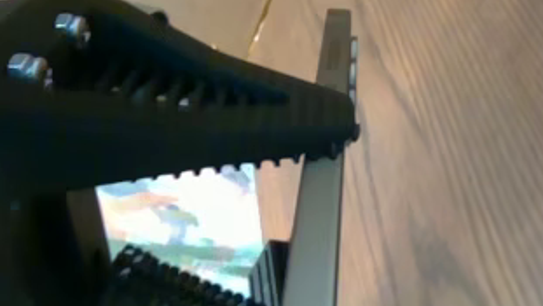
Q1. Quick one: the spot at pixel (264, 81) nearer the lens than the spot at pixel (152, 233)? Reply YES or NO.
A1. YES

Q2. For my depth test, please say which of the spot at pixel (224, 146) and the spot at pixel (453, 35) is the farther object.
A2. I'd go with the spot at pixel (453, 35).

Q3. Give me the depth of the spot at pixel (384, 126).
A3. Roughly 40.9 cm.

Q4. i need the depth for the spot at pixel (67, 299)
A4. Close to 16.8 cm.

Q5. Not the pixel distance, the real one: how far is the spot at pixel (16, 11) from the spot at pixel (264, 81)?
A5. My estimate is 4.9 cm.

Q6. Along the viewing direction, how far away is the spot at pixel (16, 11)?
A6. The spot at pixel (16, 11) sits about 11.8 cm away.

